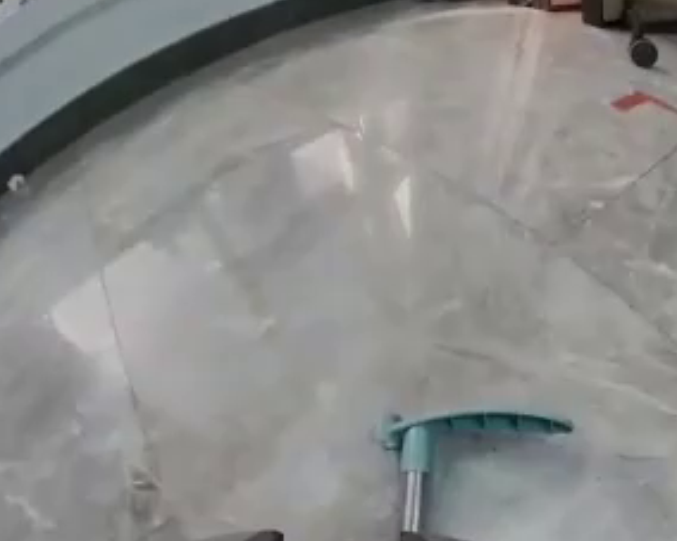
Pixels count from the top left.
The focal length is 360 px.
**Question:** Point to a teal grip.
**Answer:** (458, 423)

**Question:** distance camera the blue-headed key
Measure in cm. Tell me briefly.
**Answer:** I can't spot any blue-headed key.

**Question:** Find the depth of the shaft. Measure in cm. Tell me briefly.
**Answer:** From the viewpoint of this photo, the shaft is 19.0 cm away.

